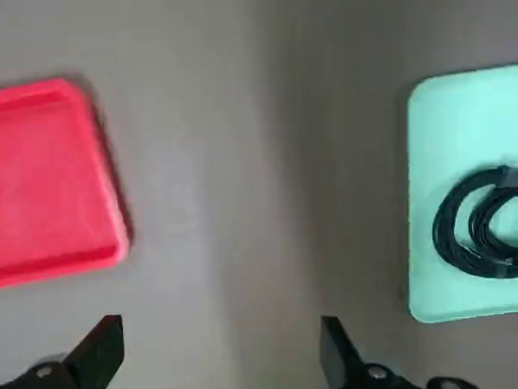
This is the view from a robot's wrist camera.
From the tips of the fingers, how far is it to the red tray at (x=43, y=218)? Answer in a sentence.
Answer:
The gap between the jaw tips and the red tray is about 0.430 m.
